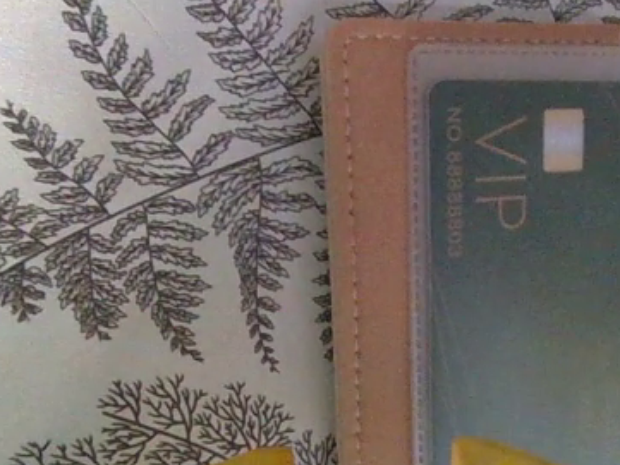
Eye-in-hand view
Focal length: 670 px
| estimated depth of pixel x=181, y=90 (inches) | 4 |
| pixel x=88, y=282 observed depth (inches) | 4 |
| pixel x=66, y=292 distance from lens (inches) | 4 |
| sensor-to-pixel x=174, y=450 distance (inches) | 4 |
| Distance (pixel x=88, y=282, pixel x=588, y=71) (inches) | 4 |
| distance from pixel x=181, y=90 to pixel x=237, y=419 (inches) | 2 |
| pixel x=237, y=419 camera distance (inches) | 4 |
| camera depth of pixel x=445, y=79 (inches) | 4 |
